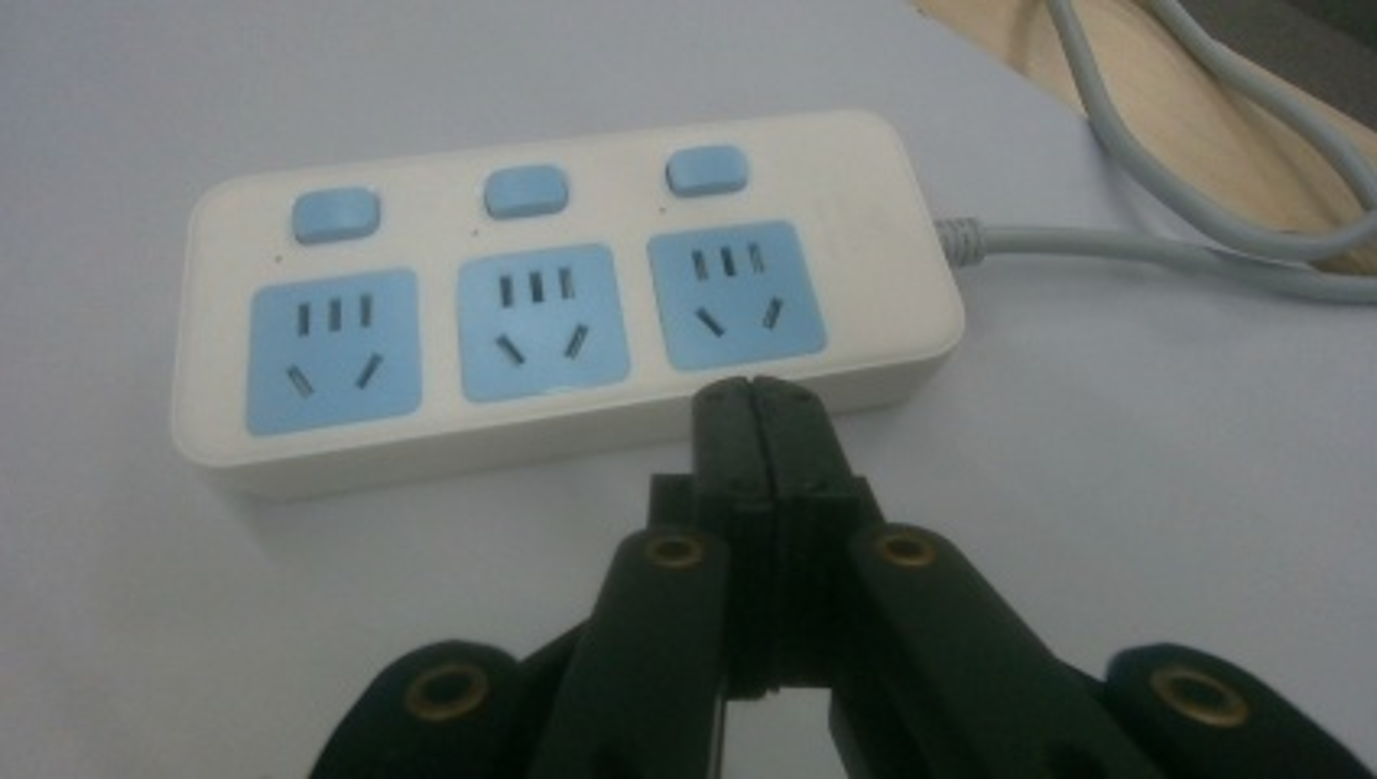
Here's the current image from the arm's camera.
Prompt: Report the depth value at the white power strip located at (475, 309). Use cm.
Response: Approx. 15.0 cm.

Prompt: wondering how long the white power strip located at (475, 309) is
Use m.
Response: Approx. 0.166 m.

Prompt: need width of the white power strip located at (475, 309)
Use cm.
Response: Approx. 7.2 cm.

